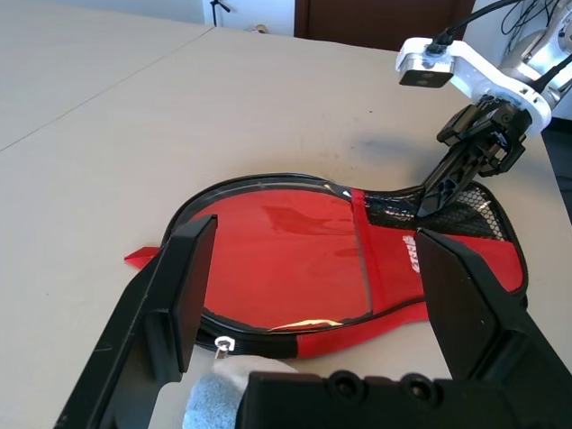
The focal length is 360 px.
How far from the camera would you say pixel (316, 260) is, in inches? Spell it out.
Eleven inches.
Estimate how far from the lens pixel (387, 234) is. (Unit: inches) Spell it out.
Twelve inches.
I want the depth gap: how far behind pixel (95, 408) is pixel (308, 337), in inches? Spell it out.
Seven inches.
